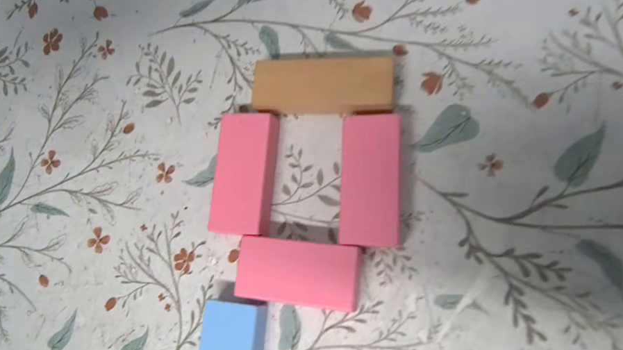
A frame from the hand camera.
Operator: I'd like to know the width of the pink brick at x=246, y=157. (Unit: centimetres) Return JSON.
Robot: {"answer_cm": 3.2}
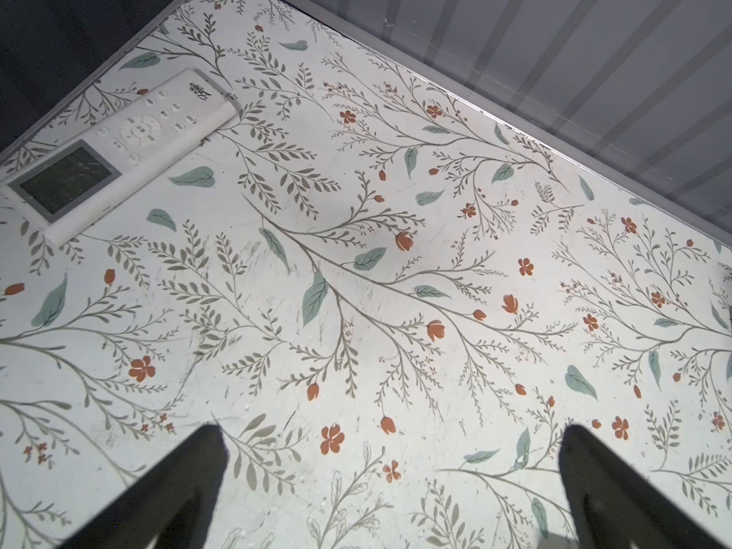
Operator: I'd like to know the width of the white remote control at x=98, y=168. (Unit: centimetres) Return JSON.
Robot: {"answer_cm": 5.5}
